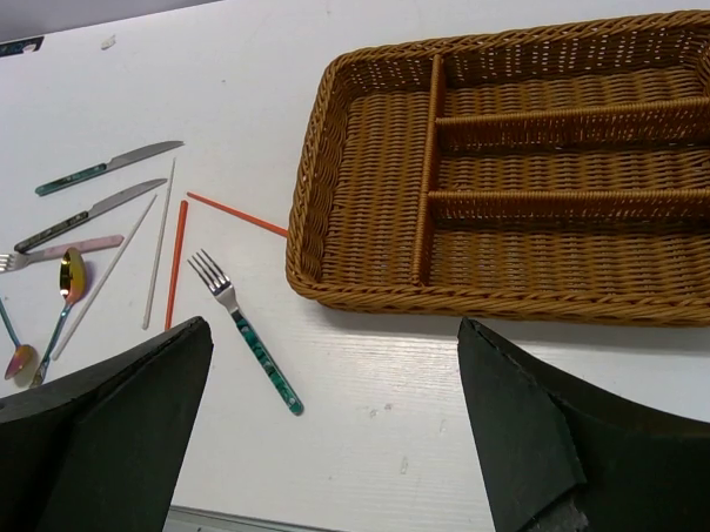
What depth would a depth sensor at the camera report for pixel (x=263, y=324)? It's about 484 millimeters away.
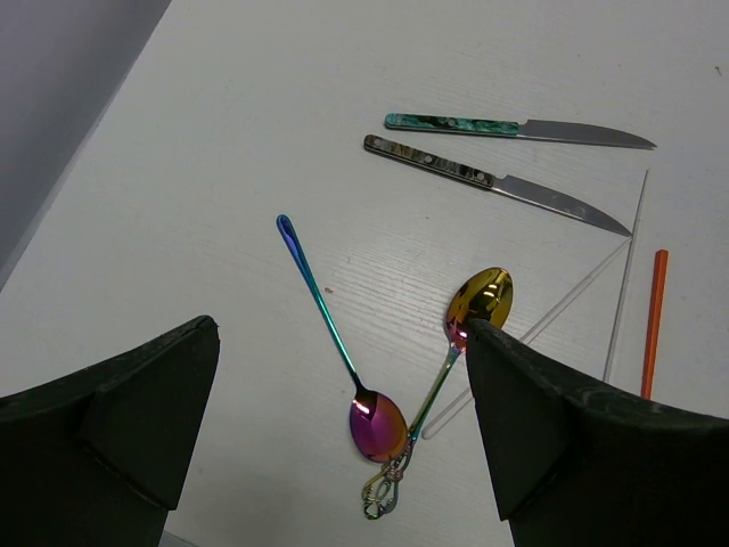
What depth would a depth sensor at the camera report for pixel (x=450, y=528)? It's about 318 millimeters away.
